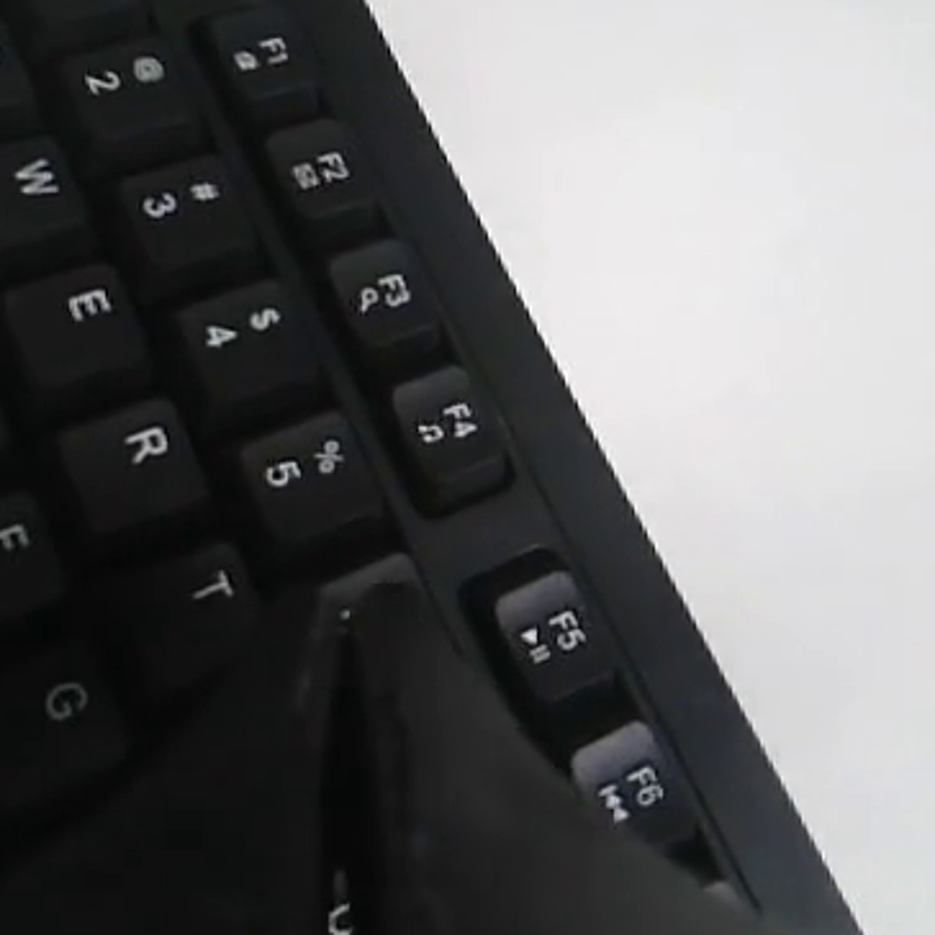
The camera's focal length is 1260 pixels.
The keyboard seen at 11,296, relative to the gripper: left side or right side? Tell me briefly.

From the hand's current position, the keyboard seen at 11,296 is to the left.

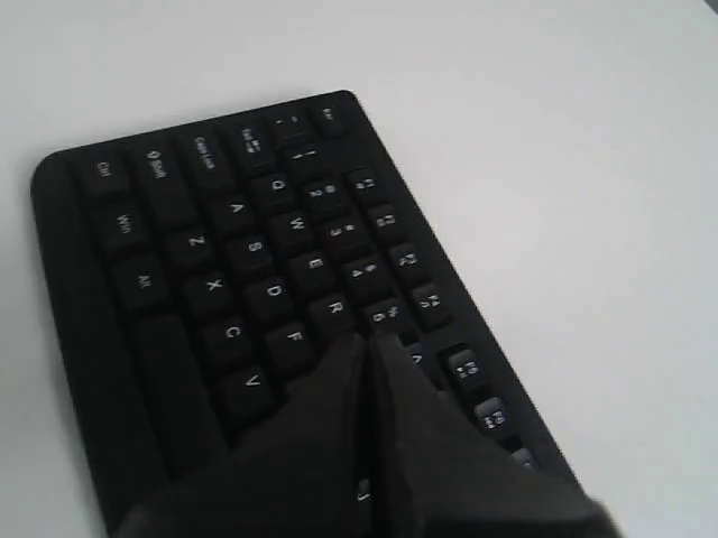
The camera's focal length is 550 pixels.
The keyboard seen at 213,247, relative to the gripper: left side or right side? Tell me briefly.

From the hand's current position, the keyboard seen at 213,247 is to the left.

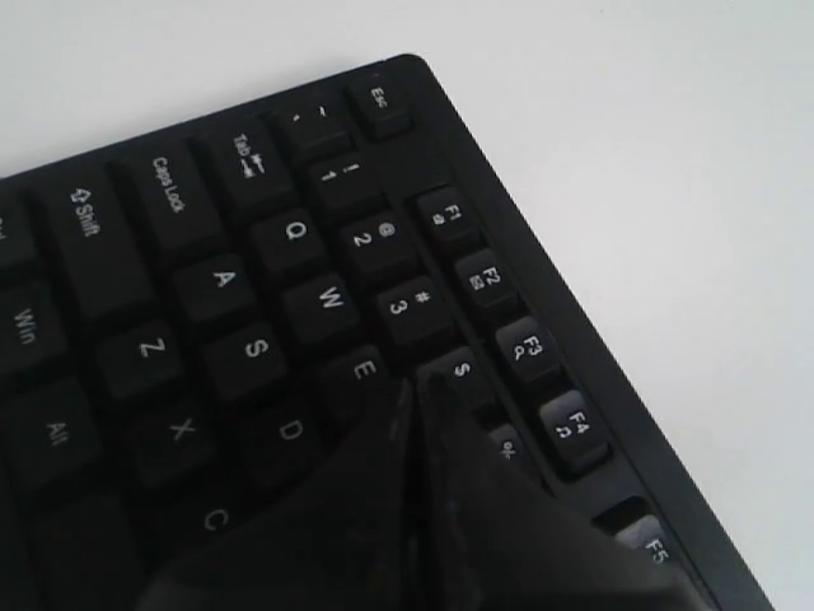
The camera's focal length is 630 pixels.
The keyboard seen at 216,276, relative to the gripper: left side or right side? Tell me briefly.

From the hand's current position, the keyboard seen at 216,276 is to the left.

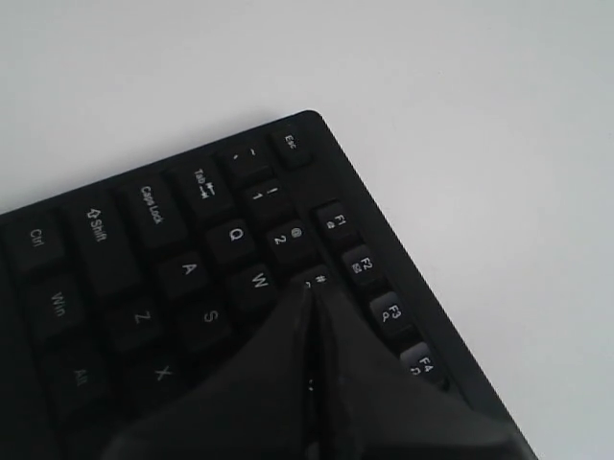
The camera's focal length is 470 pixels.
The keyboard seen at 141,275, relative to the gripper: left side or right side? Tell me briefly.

From the hand's current position, the keyboard seen at 141,275 is to the left.

